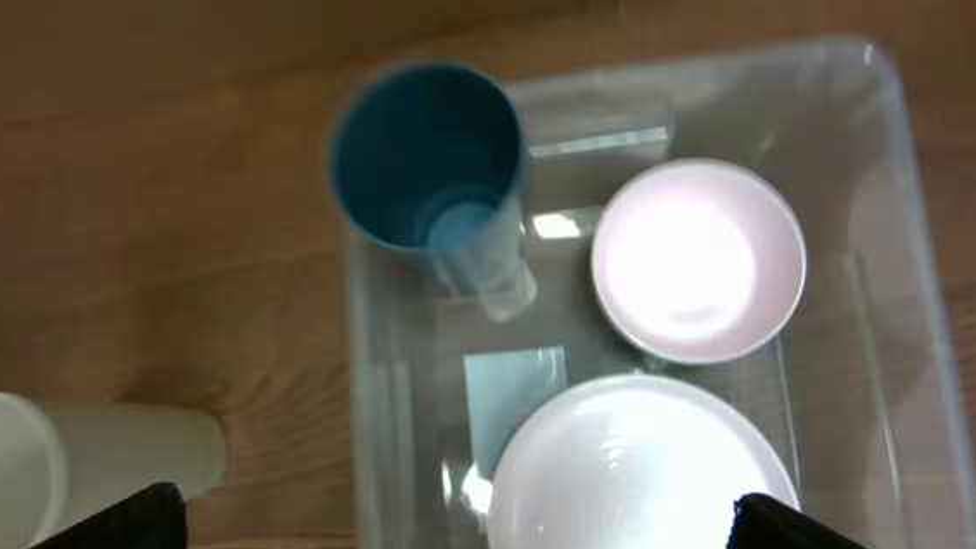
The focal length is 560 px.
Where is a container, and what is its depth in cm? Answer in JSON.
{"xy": [793, 109], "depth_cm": 30.1}
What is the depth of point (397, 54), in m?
0.454
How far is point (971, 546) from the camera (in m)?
0.236
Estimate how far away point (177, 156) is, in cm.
47.2
